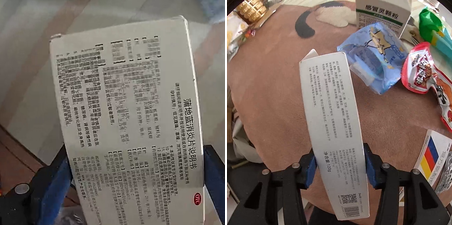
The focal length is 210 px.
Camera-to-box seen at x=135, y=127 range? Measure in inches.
Approximately 3.5 in.

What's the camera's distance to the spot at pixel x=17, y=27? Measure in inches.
6.8 in from the camera.

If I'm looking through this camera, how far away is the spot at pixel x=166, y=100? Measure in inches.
Depth: 3.4 in.

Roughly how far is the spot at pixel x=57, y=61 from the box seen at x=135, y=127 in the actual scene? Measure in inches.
They're about 1.8 in apart.

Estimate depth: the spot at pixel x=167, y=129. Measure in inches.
Around 3.5 in.

